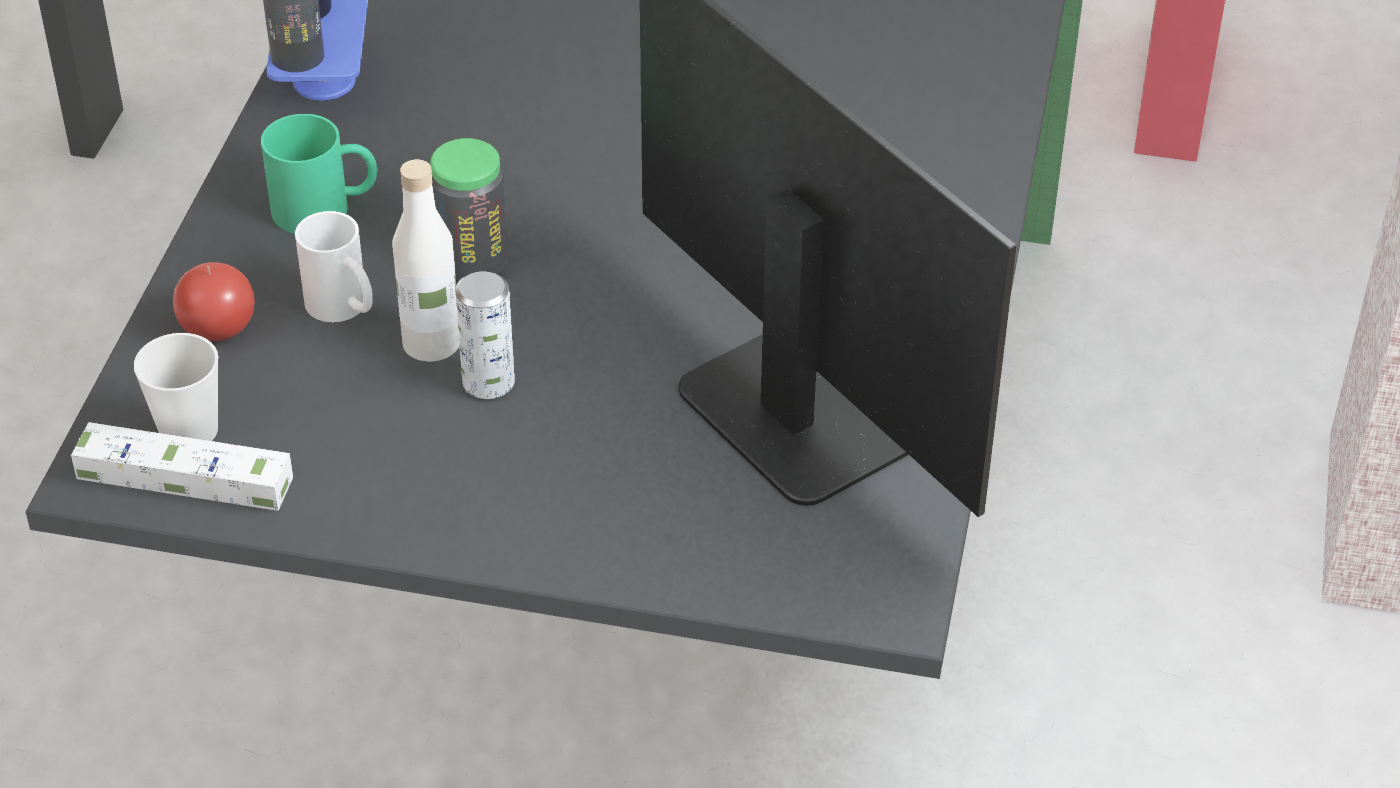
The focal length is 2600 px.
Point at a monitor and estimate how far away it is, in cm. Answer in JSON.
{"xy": [820, 268], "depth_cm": 246.1}
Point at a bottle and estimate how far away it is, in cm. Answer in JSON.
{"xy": [424, 270], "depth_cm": 259.8}
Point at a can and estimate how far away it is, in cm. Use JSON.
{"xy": [485, 335], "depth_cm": 257.8}
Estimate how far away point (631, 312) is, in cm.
274.1
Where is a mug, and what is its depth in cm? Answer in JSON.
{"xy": [308, 169], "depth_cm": 276.6}
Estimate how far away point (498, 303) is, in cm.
255.7
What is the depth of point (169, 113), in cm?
421.2
